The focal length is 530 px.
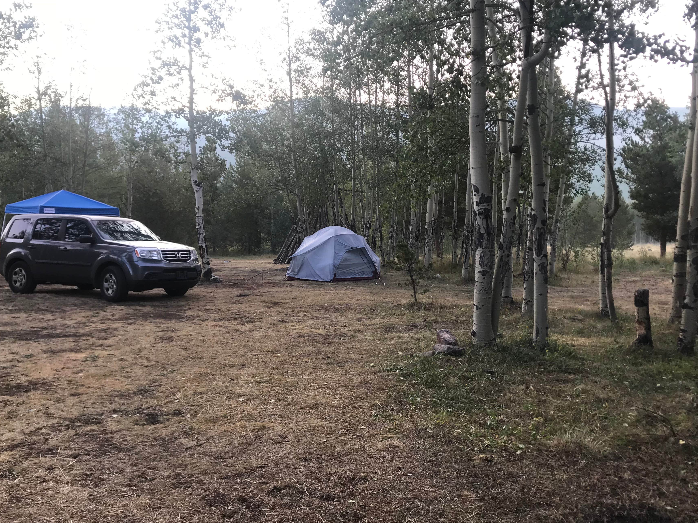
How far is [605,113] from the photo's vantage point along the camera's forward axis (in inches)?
422

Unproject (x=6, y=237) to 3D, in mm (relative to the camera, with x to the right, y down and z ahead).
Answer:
(-8436, -586, 13285)

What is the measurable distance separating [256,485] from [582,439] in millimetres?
2484

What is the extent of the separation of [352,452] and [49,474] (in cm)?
211

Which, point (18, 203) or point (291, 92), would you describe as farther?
point (291, 92)

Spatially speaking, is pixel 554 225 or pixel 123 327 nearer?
pixel 123 327

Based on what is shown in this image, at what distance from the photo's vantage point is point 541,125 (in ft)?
43.6

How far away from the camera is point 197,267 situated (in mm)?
13009

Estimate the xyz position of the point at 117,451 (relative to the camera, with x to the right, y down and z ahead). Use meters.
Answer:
(-1.77, 1.45, 4.10)

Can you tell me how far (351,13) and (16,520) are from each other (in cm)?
682

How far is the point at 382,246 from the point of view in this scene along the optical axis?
24.6 metres

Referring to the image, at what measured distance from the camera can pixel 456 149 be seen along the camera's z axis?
8021mm

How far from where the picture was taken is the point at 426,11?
992 centimetres

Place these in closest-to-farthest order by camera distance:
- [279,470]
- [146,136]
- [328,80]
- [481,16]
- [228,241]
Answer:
[279,470], [481,16], [146,136], [328,80], [228,241]

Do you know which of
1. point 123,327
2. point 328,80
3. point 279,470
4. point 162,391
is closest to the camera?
point 279,470

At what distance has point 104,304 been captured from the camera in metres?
11.9

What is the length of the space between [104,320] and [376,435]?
7386mm

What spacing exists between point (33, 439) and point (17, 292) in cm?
1066

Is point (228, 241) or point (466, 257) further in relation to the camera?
point (228, 241)

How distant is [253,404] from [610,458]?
3160 mm

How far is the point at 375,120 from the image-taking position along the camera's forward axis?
2242cm

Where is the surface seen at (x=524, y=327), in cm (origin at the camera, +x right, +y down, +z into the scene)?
(300, 113, 897)

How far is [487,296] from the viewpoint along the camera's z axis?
6.95 m
